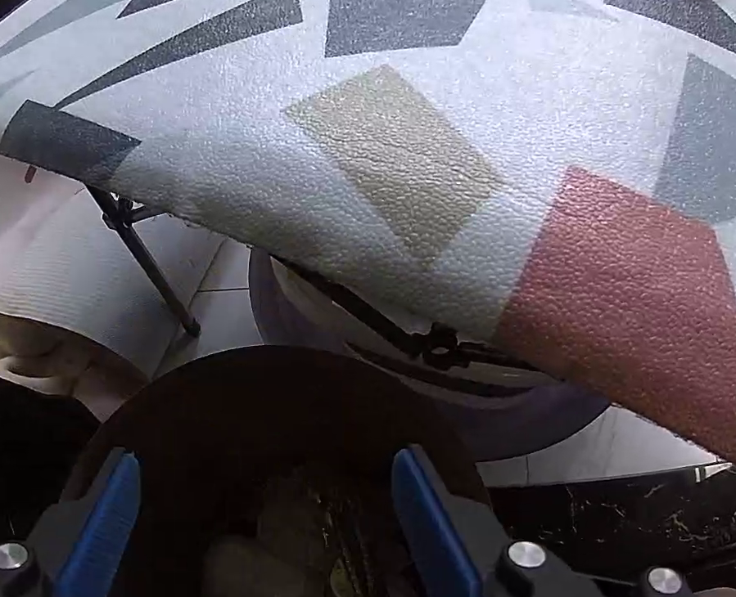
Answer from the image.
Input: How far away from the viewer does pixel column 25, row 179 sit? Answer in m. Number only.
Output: 0.748
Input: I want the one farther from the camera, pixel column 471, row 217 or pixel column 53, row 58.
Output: pixel column 53, row 58
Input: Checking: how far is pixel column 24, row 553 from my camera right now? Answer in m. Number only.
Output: 0.062
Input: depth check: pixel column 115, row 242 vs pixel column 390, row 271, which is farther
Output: pixel column 115, row 242
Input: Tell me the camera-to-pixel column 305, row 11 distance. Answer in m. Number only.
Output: 0.233
